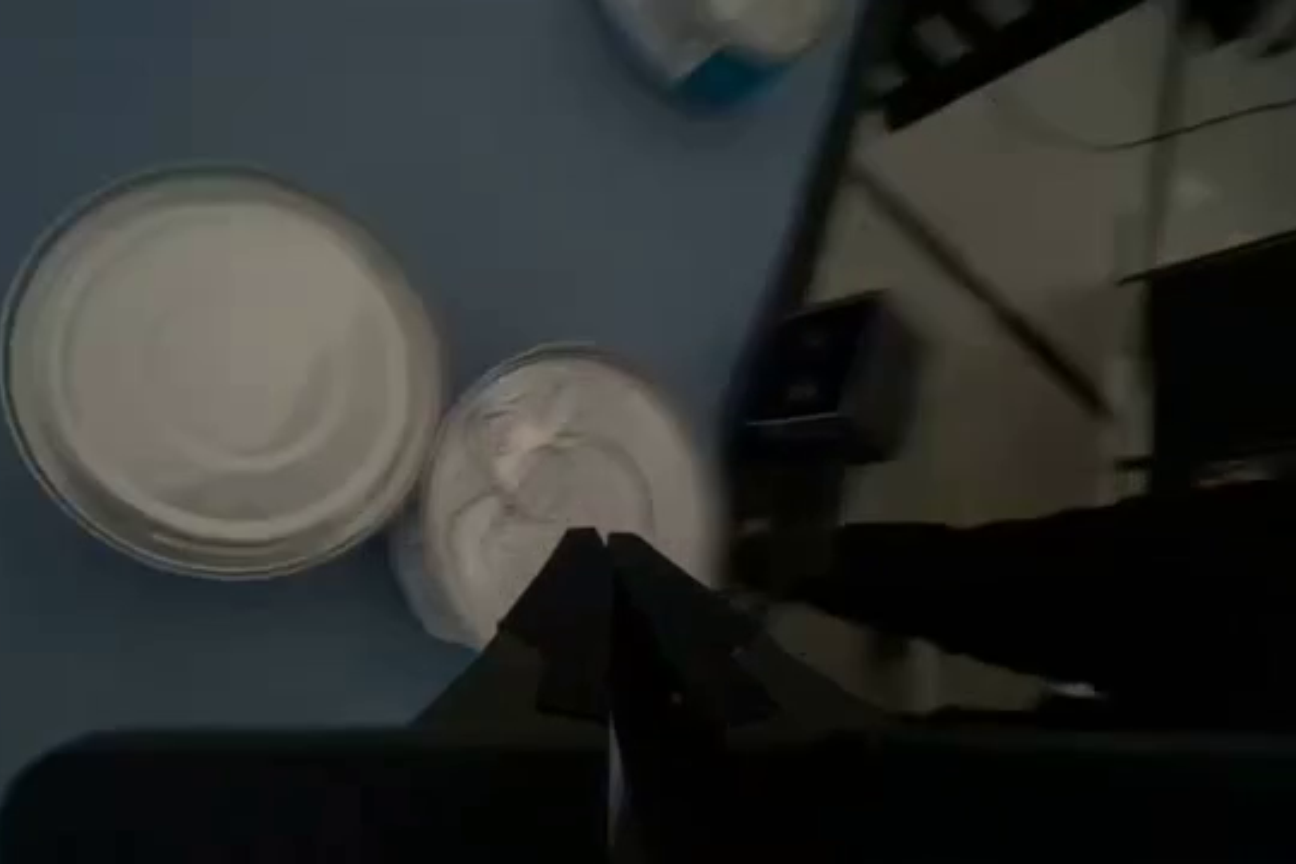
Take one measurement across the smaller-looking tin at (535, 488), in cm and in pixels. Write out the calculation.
Physical span ≈ 8.3 cm
Endpoints: (394, 534), (691, 439)
Span in the image = √((691 − 394)² + (534 − 439)²) = 312 px
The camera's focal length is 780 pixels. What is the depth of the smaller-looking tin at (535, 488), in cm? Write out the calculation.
Distance from the camera = focal length × physical span ÷ span in the image = 780 × 8.3 ÷ 312 = 20.8 cm
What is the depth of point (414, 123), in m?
0.23
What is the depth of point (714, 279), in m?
0.27
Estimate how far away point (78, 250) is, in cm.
15.5
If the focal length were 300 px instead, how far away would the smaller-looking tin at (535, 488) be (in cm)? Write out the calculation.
Distance from the camera = focal length × physical span ÷ span in the image = 300 × 8.3 ÷ 312 = 8.0 cm
